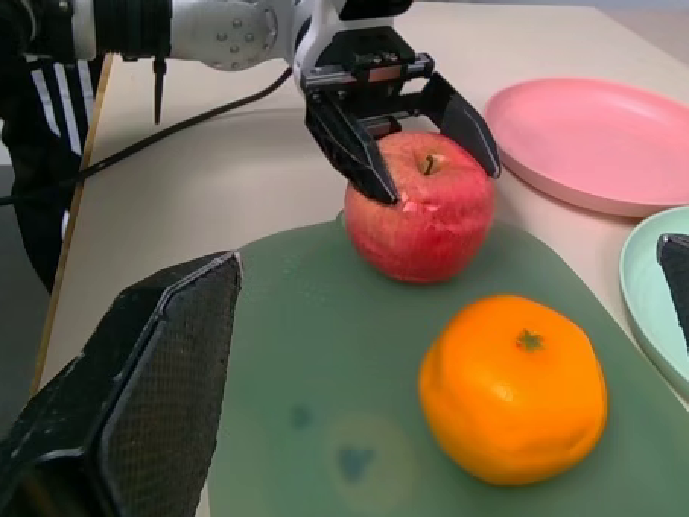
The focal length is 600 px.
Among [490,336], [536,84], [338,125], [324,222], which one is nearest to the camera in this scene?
[490,336]

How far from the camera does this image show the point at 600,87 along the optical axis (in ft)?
1.702

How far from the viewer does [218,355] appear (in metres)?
0.089

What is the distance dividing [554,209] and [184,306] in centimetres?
36.2

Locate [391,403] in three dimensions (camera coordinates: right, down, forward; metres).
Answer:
(0.021, 0.065, 0.271)

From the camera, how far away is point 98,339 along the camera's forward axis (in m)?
0.070

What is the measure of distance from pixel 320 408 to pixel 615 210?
0.244 meters

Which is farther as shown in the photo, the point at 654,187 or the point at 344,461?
the point at 654,187

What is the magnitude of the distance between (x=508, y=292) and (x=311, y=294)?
0.355 feet

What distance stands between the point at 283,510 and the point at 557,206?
272 mm

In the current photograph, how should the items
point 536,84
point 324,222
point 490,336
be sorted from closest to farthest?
point 490,336
point 324,222
point 536,84

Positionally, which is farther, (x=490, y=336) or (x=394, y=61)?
(x=394, y=61)

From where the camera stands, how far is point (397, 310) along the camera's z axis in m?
0.312

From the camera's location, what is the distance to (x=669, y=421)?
0.266 metres

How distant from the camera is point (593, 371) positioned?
235 mm

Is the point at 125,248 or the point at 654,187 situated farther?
the point at 654,187

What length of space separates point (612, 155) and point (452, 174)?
9.11 inches

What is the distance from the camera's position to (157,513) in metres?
0.069

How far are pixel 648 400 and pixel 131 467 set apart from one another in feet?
0.895

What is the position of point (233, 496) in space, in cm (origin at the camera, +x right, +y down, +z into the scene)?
(-4.2, 9.2, 24.0)

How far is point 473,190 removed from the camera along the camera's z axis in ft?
0.985

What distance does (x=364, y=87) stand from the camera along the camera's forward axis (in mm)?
325

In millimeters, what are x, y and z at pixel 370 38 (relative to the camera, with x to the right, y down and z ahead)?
(14, -120, 323)
